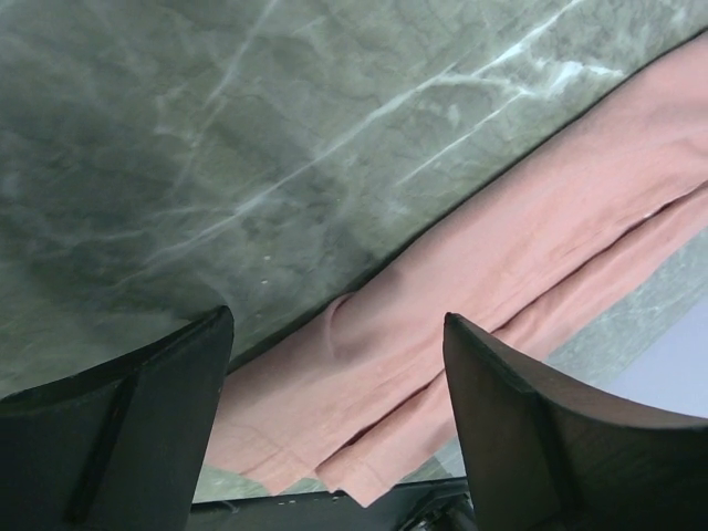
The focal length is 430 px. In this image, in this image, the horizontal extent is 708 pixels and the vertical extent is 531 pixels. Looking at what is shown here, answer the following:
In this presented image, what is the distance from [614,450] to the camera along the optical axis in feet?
0.168

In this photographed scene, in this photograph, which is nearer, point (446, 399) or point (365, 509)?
point (446, 399)

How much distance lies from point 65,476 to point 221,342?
75mm

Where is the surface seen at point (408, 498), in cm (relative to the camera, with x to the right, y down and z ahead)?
(5.9, 24.2, 45.2)

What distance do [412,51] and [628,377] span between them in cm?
79.5

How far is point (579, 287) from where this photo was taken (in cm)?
29.5

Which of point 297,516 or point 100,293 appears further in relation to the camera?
point 297,516

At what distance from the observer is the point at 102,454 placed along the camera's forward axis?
0.243ft

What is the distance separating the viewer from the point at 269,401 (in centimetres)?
17.8

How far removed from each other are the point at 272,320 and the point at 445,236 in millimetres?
78

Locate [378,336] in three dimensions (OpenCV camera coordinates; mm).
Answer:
(12, 30, 191)

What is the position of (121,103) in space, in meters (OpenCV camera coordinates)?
(-0.051, -0.036, 0.094)

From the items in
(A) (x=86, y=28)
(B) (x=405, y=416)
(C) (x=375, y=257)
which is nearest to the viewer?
(A) (x=86, y=28)

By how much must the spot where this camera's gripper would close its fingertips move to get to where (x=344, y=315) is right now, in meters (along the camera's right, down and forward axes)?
(0.003, 0.001, 0.026)

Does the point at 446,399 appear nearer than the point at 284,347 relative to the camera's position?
No

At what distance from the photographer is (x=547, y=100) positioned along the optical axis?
0.171 metres

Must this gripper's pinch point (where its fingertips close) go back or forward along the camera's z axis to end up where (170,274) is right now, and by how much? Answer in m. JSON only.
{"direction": "back", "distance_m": 0.021}

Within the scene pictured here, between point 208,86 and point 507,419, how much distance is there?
0.325 ft

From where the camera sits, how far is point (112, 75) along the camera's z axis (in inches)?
3.55

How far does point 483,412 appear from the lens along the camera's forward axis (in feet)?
0.331

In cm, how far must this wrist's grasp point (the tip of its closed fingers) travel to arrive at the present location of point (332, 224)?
3.3

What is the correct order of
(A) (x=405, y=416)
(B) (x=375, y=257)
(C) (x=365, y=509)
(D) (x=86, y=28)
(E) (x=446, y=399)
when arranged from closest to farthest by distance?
(D) (x=86, y=28) < (B) (x=375, y=257) < (A) (x=405, y=416) < (E) (x=446, y=399) < (C) (x=365, y=509)

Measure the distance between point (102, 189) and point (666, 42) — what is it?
0.764ft

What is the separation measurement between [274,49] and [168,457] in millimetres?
101

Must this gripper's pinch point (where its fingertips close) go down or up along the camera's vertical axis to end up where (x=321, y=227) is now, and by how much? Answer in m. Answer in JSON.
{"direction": "up", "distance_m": 0.032}

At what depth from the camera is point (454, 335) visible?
0.432 ft

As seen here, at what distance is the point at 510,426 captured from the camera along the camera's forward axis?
0.084m
